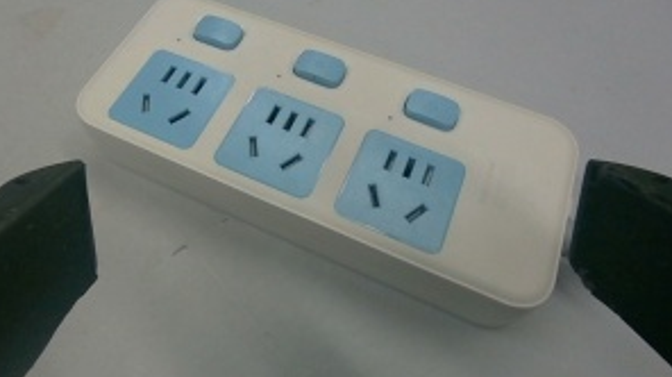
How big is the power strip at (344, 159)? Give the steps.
Actual size ≈ 16.3 cm
Edge pixels: (97, 72), (562, 237)
Size in the image = √((562 - 97)² + (237 - 72)²) = 493 px
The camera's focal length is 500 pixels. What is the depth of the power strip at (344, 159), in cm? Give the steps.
Depth = focal length · actual size / size in the image = 500 · 16.3 / 493 = 16.5 cm
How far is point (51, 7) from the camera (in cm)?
23.6
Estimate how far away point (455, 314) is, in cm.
16.0
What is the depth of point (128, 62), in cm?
18.1
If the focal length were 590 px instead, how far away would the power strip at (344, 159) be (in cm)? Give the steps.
Depth = focal length · actual size / size in the image = 590 · 16.3 / 493 = 19.5 cm
